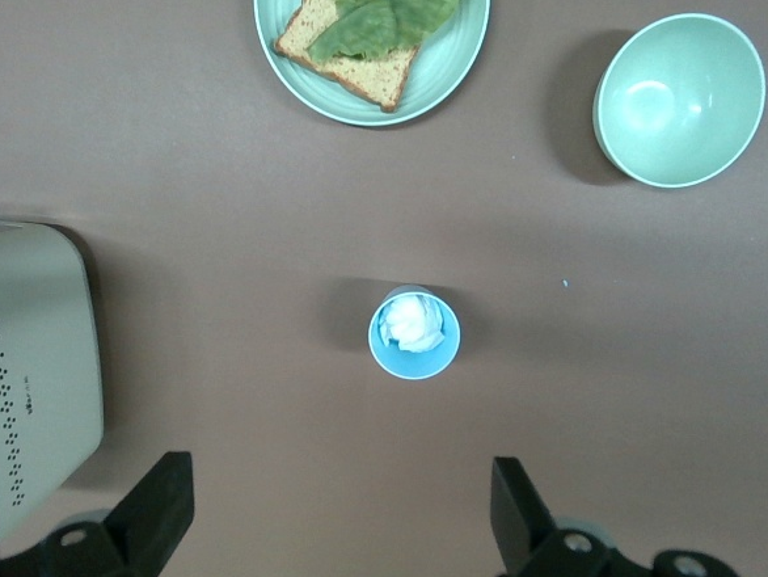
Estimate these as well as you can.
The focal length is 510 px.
> Compared with the jaws, is the cup on the left or the right? Answer in JSON.
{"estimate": "right"}
